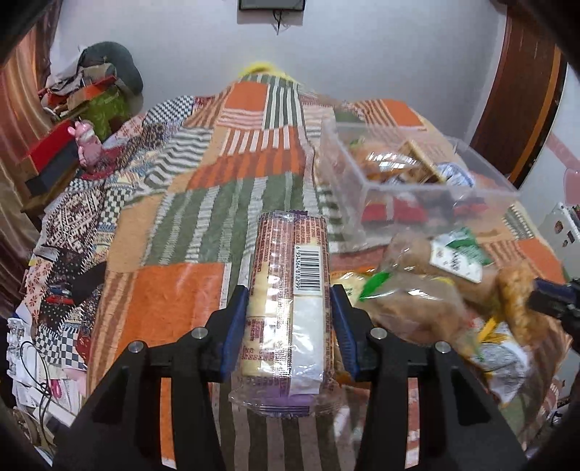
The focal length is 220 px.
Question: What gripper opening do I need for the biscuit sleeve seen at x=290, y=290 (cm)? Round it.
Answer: 4 centimetres.

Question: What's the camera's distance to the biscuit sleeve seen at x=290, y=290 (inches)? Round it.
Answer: 4 inches.

